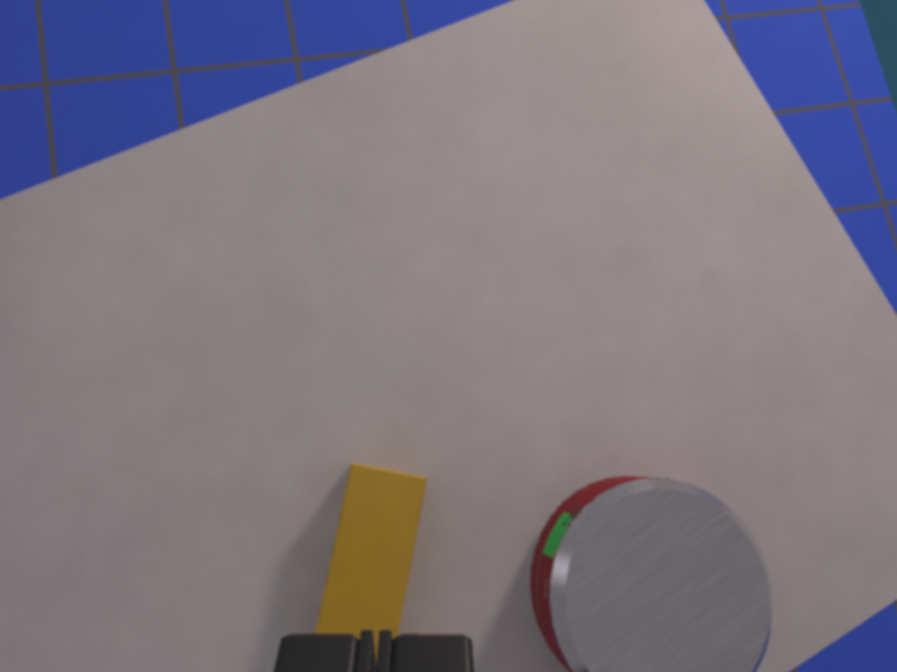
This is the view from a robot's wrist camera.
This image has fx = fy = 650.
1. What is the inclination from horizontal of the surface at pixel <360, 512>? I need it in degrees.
0°.
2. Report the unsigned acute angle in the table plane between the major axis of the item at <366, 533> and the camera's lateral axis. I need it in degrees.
79°.
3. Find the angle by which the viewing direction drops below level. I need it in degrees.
76°.
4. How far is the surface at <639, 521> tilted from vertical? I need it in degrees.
90°.
